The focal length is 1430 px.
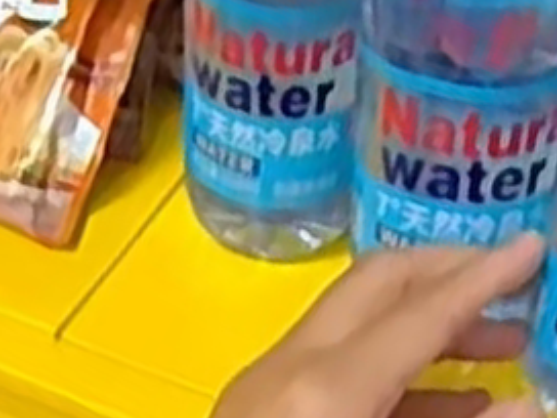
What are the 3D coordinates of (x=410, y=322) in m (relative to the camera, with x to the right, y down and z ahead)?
(0.034, 0.029, 0.374)

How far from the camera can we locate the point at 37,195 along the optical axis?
48.3cm

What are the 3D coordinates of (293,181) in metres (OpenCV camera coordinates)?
(0.005, -0.009, 0.456)

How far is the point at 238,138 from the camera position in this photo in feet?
1.46

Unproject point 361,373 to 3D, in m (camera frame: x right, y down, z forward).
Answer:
(0.021, 0.042, 0.366)

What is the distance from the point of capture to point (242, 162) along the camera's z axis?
45.1 cm

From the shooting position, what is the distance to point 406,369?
0.37m

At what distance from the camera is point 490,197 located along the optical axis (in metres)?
0.41

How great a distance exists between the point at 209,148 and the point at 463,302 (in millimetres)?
111

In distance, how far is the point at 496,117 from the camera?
391 millimetres

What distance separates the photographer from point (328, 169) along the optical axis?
45.6 centimetres

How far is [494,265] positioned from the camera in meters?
0.39

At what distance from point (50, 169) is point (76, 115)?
2.0 cm

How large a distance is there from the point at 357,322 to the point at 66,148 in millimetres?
146

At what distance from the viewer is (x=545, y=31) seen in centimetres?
38.0
